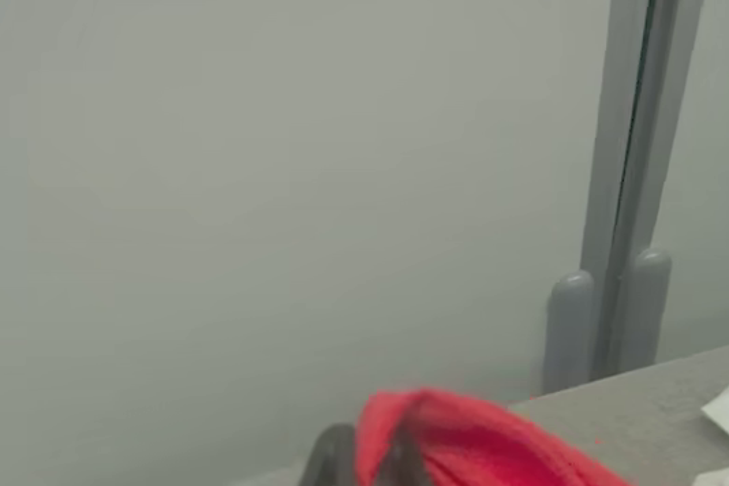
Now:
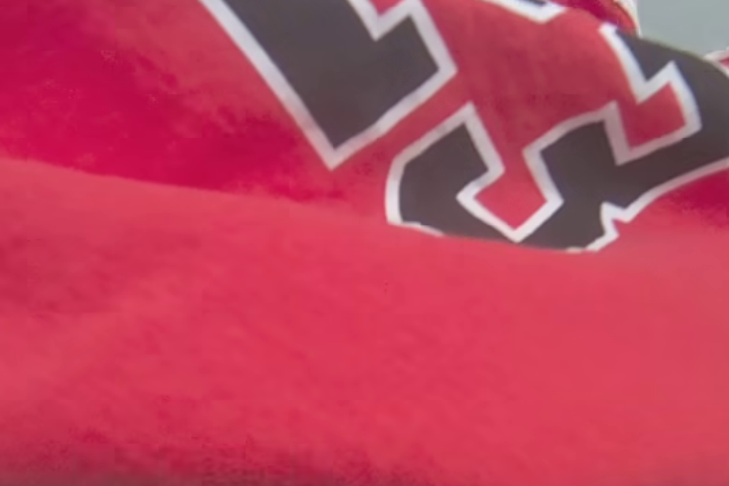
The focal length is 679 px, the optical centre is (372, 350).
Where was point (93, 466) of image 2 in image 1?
out of view
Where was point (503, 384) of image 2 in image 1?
out of view
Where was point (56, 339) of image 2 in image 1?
out of view
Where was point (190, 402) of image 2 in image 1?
out of view
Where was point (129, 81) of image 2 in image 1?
out of view
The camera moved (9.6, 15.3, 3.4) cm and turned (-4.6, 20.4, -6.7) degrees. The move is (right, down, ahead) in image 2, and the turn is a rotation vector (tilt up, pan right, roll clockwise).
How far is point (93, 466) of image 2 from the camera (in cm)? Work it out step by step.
Match in image 1: out of view, so can't triangulate
Estimated depth ≈ 8.3 cm
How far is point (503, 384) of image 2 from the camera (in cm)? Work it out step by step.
Match in image 1: out of view, so can't triangulate
Estimated depth ≈ 9.4 cm
